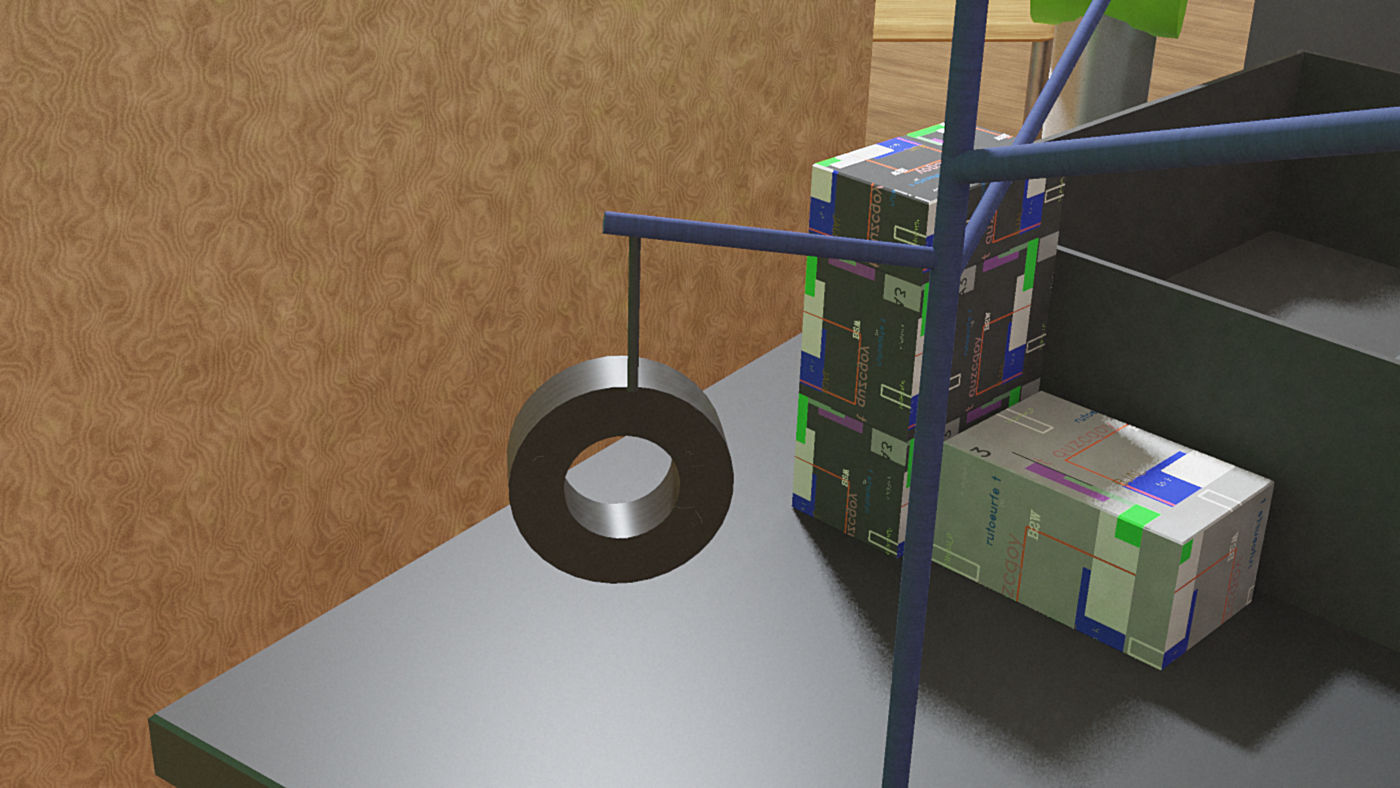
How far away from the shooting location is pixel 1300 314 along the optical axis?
1028 mm

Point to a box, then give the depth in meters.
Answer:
(1101,525), 0.706 meters

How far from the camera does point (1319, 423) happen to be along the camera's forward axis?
2.362 ft

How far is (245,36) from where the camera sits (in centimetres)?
91.9

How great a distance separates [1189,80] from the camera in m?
3.682

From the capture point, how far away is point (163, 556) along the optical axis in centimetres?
97.4

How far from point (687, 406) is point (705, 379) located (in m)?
0.909

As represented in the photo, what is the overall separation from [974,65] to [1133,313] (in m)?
0.348

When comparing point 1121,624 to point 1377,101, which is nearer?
point 1121,624

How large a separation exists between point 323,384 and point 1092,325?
0.467m

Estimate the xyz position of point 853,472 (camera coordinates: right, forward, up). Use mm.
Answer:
(67, 780, -34)

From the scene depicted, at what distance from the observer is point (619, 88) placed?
1.194 metres

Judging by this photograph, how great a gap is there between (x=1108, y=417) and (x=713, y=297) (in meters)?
0.620

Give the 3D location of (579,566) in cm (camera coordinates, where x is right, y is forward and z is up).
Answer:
(-3.4, 50.1, -4.8)

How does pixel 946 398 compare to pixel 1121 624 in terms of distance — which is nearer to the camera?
pixel 946 398

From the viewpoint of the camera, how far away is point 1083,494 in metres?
0.713

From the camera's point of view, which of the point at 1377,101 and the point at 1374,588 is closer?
the point at 1374,588

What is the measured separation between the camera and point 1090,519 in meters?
0.709
